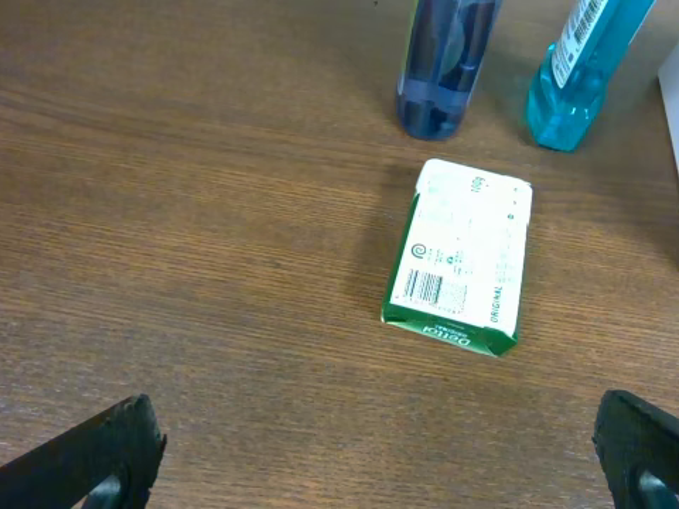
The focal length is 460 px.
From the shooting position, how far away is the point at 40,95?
28.4cm

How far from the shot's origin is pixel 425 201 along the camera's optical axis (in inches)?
8.43

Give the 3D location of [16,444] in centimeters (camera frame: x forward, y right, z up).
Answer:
(18.3, -12.0, -7.1)

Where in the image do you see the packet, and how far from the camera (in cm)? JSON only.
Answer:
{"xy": [460, 255], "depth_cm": 19.8}

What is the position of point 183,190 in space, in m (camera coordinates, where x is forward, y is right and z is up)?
(0.249, -0.081, 0.034)

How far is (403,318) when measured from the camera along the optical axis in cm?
19.5

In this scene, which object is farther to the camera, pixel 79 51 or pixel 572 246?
pixel 79 51

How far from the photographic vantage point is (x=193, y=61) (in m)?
0.305

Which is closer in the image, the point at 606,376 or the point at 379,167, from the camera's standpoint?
the point at 606,376

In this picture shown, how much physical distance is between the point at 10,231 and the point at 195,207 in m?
0.085

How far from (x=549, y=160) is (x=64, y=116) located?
0.284 meters

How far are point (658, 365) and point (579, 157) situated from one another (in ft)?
0.434

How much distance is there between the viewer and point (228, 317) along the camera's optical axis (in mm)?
211

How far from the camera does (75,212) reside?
0.240m

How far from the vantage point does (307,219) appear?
0.240 m

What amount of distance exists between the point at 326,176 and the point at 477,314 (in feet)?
0.388

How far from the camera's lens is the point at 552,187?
256 mm
